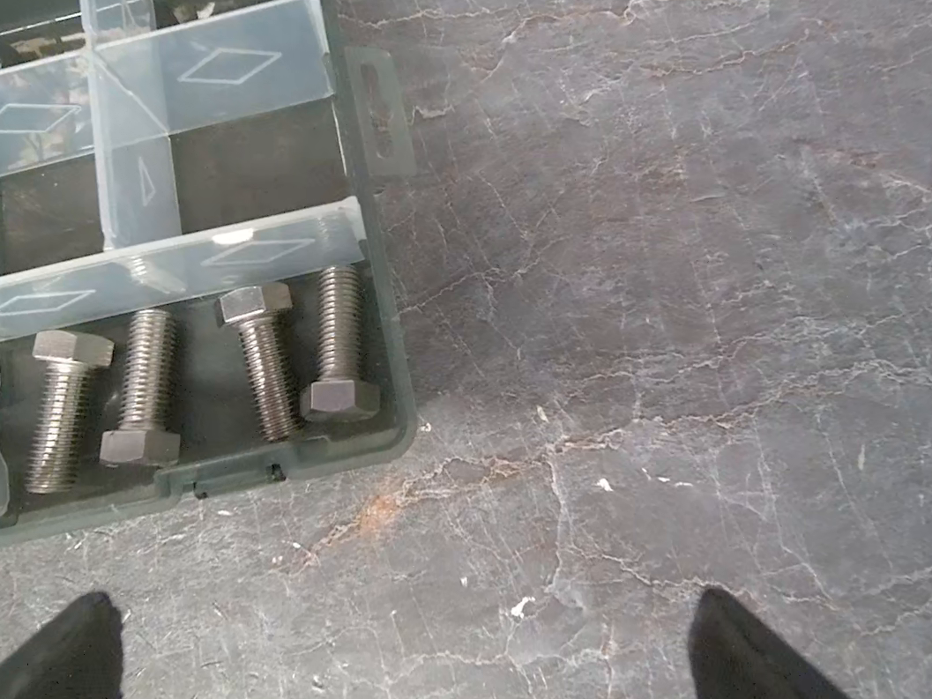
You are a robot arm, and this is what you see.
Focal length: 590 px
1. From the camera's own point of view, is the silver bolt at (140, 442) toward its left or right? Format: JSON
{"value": "left"}
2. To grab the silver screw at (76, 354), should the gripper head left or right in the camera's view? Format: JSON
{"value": "left"}
